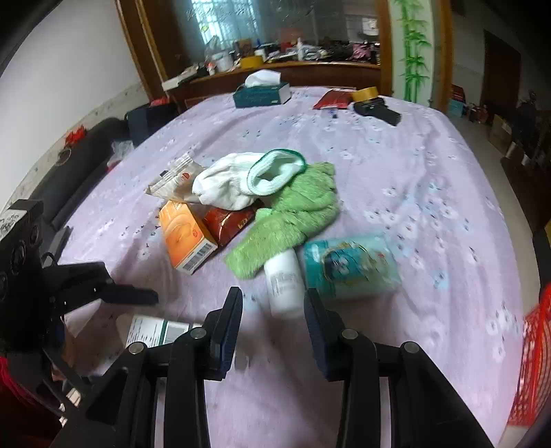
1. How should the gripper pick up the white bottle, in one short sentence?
Close the fingers gently around the sides of its body and lift it slowly, keeping clear of the cloth beside it.
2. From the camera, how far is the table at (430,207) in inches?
8.0 inches
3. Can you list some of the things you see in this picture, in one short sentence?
A table holds a white bottle, an orange box, a teal packet, crumpled green and white cloths, and some black robot parts.
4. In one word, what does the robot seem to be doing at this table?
Tidying
